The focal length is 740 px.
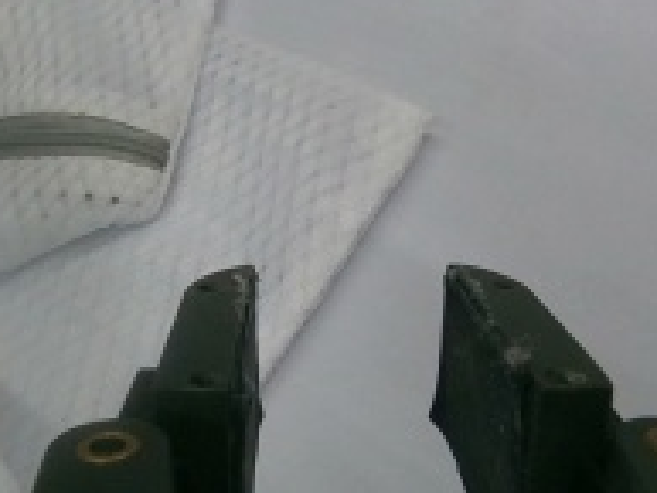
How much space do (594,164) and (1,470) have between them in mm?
157

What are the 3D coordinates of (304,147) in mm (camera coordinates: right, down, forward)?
(-6, -26, 199)

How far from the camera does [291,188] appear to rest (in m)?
0.192

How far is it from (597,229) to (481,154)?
0.114ft

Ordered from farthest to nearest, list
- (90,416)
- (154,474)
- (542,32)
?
(542,32), (90,416), (154,474)

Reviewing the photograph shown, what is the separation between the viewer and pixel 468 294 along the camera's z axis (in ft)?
0.313

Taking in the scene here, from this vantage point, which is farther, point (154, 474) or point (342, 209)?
point (342, 209)

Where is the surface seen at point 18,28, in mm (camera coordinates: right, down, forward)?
(-102, -71, 246)

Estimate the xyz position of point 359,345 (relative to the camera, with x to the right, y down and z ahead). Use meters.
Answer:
(0.007, 0.023, 0.169)

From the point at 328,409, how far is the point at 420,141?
0.075 m

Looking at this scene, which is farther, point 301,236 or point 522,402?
point 301,236

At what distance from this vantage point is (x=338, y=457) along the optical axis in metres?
0.156

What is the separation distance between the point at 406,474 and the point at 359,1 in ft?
0.465

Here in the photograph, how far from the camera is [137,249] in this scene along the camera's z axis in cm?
19.2

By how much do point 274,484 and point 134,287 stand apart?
0.208 ft

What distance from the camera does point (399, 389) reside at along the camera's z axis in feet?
0.530

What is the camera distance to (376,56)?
0.214m

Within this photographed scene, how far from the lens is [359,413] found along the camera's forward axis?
0.160 m

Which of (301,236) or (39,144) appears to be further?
(39,144)

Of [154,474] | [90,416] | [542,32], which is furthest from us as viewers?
[542,32]

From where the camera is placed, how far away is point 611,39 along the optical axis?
20.2 centimetres

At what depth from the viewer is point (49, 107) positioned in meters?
0.224

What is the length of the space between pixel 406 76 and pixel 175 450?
0.156m
